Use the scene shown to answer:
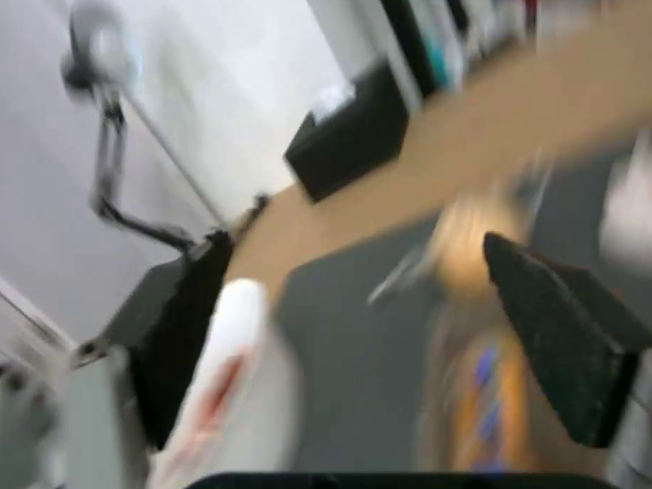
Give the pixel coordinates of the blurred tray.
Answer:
(479, 397)

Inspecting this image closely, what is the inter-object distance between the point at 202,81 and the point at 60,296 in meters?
0.577

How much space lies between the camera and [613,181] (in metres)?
0.214

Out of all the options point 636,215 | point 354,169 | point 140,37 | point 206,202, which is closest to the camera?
point 636,215

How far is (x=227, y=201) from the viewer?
103.0cm

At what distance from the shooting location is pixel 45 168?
3.091 feet

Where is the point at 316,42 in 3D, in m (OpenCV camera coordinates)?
(-0.017, -0.278, 0.637)

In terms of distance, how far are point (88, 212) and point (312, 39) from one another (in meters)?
0.767

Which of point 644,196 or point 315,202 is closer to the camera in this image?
point 644,196

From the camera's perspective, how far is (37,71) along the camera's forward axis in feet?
2.728

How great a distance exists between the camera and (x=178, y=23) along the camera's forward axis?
0.711 meters

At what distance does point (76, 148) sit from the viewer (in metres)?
0.985

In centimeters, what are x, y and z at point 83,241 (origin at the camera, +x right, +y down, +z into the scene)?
(-67.2, -0.7, 96.2)

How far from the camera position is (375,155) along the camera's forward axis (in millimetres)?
531

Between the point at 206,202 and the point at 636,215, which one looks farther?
the point at 206,202

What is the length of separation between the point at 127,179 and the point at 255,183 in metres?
0.379

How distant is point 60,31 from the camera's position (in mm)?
762

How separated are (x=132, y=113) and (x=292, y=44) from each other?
0.452 m
